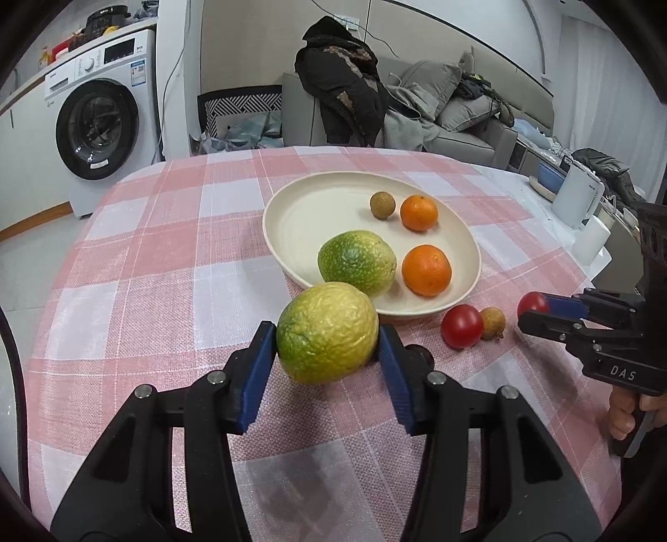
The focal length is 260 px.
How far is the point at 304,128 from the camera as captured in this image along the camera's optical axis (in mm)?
967

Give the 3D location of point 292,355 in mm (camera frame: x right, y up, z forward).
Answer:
(-14, -39, 101)

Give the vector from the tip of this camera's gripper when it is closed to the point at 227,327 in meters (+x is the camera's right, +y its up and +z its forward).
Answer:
(-0.065, -0.009, 0.027)

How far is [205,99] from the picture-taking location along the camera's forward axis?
46.24 inches

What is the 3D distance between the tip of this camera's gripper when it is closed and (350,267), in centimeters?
4.0

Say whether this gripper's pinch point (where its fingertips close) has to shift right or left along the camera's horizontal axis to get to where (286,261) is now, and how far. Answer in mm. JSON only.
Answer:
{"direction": "left", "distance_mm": 30}

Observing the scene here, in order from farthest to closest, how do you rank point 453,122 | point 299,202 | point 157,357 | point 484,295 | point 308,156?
point 453,122 > point 308,156 > point 299,202 > point 484,295 > point 157,357

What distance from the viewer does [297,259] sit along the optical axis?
0.203 m

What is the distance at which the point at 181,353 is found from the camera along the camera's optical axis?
5.41 inches

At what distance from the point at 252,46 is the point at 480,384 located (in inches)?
68.07

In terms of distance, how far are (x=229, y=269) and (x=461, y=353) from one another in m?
0.187

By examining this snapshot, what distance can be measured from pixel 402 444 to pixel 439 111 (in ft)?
5.068

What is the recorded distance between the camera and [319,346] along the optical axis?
9.7 cm

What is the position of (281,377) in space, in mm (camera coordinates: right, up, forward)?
(-26, -68, 138)

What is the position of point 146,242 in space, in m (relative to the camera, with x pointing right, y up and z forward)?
(-0.175, 0.018, 0.205)

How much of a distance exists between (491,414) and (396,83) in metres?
1.788

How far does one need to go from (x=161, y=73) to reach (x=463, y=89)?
153.7 cm

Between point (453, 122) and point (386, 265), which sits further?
point (453, 122)

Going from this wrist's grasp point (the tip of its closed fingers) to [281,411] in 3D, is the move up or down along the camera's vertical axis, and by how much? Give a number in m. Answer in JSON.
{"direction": "down", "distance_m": 0.048}

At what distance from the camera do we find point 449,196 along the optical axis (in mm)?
337

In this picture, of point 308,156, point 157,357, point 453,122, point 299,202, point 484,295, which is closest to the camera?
point 157,357

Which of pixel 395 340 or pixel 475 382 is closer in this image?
pixel 395 340

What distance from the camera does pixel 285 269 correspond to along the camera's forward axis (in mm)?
164

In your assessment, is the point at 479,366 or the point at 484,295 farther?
the point at 484,295

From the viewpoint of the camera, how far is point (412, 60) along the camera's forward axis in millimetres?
1322

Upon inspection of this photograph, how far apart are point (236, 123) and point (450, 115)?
1.292 meters

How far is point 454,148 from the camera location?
1100mm
